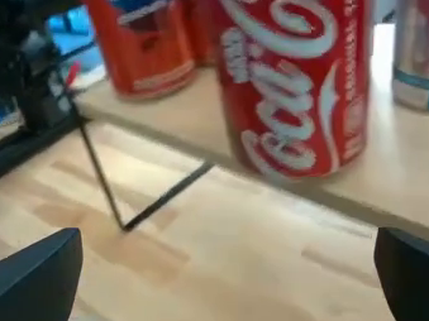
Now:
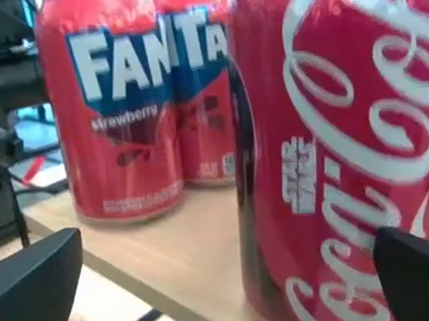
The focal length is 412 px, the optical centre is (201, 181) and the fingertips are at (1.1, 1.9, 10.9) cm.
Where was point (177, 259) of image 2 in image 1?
[194, 117]
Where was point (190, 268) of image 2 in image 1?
[204, 122]
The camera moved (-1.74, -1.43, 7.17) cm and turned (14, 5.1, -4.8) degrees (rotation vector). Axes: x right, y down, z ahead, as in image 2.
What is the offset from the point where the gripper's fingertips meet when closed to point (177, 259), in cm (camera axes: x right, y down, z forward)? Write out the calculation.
In image 1: (194, 117)
Lens distortion: small
Without the rotation = (194, 117) rotated by (-14, -5.1, 4.8) degrees = (158, 216)
Disparity in y = 216 − 259 = -43 px
Pixels from centre = 216 − 181 = 35 px
Depth = (focal length × move down − pixels from centre × move ahead) ÷ disparity = (412 × (-1.43) − 35 × 7.17) ÷ (-43) = (-589.16 − 250.95) ÷ (-43) = -840.11 ÷ (-43) = 19.5 cm
Right of the camera = (x − centre x) × depth ÷ focal length = (177 − 201) × 19.5 ÷ 412 = -1.1 cm
Down from the camera = (y − centre y) × depth ÷ focal length = (259 − 181) × 19.5 ÷ 412 = 3.7 cm
Offset = (right, down, depth) − fingertips = (-1.1, 3.7, 19.5) − (1.1, 1.9, 10.9) = (-2.2, 1.8, 8.6) cm
Is that point where the fingertips would close? no
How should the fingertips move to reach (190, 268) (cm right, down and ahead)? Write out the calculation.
In image 1: (204, 122)
Lens distortion: small
Without the rotation = (204, 122) rotated by (-14, -5.1, 4.8) degrees = (168, 222)
Disparity in y = 222 − 268 = -46 px
Pixels from centre = 222 − 181 = 41 px
Depth = (focal length × move down − pixels from centre × move ahead) ÷ disparity = (412 × (-1.43) − 41 × 7.17) ÷ (-46) = (-589.16 − 293.97) ÷ (-46) = -883.13 ÷ (-46) = 19.2 cm
Right of the camera = (x − centre x) × depth ÷ focal length = (190 − 201) × 19.2 ÷ 412 = -0.5 cm
Down from the camera = (y − centre y) × depth ÷ focal length = (268 − 181) × 19.2 ÷ 412 = 4.1 cm
Offset = (right, down, depth) − fingertips = (-0.5, 4.1, 19.2) − (1.1, 1.9, 10.9) = (-1.6, 2.2, 8.3) cm
Is that point where the fingertips would close? no
